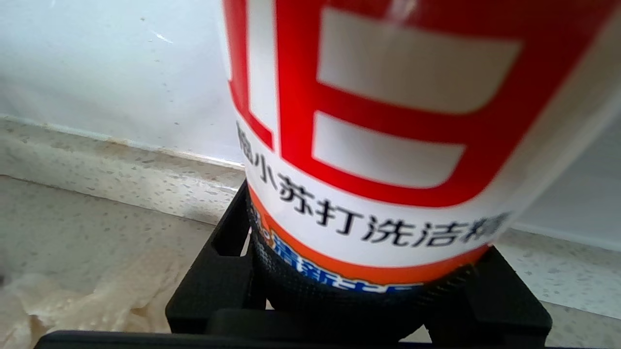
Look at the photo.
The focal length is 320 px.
Depth-wise, of the surface at [127, 45] and the surface at [104, 101], the nearer is the surface at [127, 45].
Measured from the camera, the surface at [185, 57] is 14.7 cm away.
The distance separating the surface at [19, 321] and the surface at [55, 49] is roughly 12.9 cm.
The camera depth at the surface at [112, 41] is 14.7 cm.
